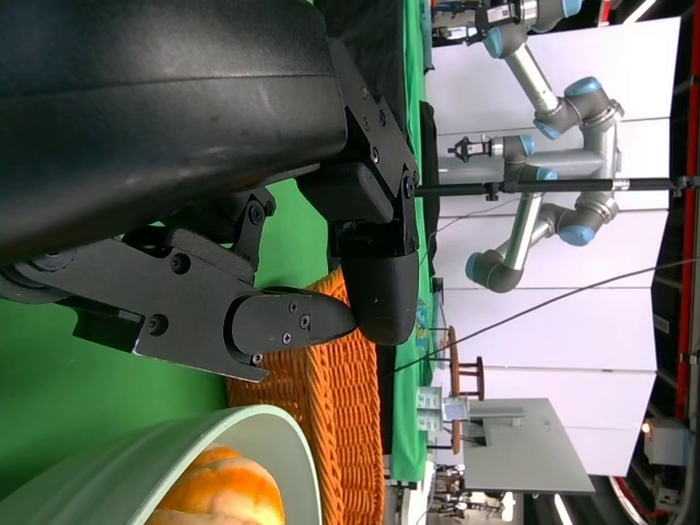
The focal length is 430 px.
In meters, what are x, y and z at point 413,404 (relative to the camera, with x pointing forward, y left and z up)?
(0.984, -0.131, -0.322)

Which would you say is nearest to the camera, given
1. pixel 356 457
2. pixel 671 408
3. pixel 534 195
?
pixel 356 457

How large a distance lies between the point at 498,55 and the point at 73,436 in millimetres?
1584

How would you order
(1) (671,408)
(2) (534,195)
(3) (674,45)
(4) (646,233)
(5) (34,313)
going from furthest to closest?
(1) (671,408) → (4) (646,233) → (3) (674,45) → (2) (534,195) → (5) (34,313)

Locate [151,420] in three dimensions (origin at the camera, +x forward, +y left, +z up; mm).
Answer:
(243, 117, -90)

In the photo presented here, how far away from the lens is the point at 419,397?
39.96 inches

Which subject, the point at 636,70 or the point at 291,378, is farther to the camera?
the point at 636,70

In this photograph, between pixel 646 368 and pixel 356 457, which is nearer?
pixel 356 457

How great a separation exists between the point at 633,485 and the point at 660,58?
16.746 feet

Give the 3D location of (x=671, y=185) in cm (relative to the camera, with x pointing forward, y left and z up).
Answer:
(80.3, -59.6, 14.9)

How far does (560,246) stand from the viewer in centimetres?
201.3

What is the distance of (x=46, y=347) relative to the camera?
180 mm

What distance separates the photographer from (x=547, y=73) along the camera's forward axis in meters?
1.812

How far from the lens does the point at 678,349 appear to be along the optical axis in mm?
4050

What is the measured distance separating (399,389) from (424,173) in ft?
2.022

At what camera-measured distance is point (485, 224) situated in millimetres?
2034

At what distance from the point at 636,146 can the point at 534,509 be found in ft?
16.740

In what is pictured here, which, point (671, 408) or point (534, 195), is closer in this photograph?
point (534, 195)

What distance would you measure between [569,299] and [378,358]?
4.816ft

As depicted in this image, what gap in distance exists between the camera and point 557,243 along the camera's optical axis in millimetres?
2013

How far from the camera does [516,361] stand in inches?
83.55

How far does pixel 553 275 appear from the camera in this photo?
6.785ft

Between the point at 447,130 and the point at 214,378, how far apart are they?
1.884 meters
